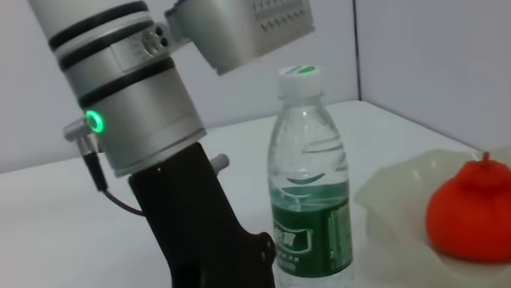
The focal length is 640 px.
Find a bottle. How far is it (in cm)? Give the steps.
Pixel: (307, 157)
Edge pixels: (270, 189), (348, 183)
Apparent size = sqrt((348 - 270)^2 + (189 - 183)^2) = 78 px
Real size ≈ 5.6 cm
Depth = focal length * real size / apparent size = 640 * 5.6 / 78 = 45.9 cm
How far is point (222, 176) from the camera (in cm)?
74.9
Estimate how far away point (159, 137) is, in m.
0.325
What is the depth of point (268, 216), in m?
0.638
